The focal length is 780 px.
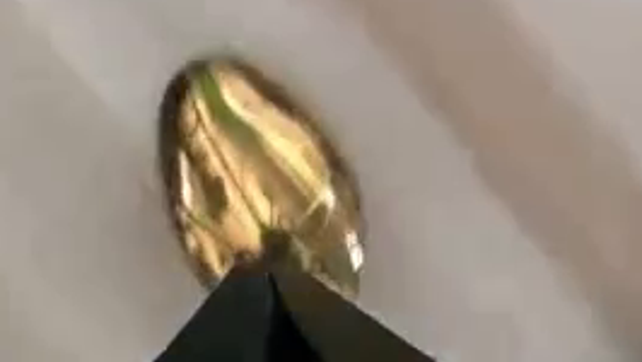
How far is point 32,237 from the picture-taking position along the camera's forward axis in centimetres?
18.1

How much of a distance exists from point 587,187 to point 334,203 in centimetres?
6.4

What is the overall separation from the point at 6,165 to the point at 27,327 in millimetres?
40

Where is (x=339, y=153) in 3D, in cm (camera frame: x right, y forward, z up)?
(0.4, 19.1, 0.7)

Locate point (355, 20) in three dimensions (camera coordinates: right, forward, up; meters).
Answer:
(0.008, 0.190, 0.038)

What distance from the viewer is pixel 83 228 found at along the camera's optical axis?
183 mm

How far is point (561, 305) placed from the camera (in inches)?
8.03

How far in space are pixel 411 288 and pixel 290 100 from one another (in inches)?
2.15

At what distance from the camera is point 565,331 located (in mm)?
205

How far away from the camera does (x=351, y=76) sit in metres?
0.191

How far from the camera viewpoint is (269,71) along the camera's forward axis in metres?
0.188

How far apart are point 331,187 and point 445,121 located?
33mm

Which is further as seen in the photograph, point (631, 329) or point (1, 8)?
point (631, 329)

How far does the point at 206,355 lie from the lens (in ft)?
0.249

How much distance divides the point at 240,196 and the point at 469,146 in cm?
5.8

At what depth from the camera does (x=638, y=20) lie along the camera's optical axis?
202 millimetres

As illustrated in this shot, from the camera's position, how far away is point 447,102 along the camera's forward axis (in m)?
0.195

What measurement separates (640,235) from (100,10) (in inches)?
5.61

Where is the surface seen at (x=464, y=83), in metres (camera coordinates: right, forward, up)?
(0.034, 0.196, 0.024)
